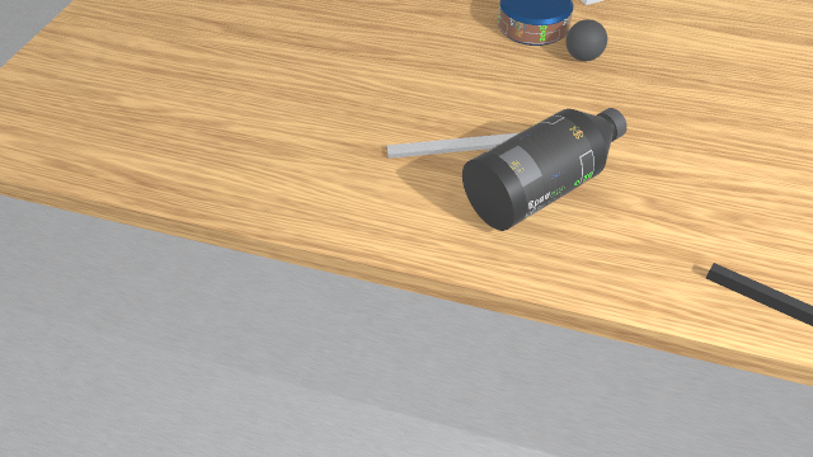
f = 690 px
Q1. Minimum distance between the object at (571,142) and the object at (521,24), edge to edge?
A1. 16.0 cm

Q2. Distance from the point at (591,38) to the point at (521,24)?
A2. 8.2 cm

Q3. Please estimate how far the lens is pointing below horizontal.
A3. 50°

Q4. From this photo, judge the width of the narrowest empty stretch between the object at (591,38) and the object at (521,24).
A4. 1.4 cm

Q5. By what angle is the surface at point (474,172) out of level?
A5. 90°

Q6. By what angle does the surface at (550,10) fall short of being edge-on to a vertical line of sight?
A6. 90°

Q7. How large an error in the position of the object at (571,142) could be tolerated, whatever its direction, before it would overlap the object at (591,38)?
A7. 11.6 cm

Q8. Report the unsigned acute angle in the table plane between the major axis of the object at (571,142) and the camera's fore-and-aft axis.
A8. 55°

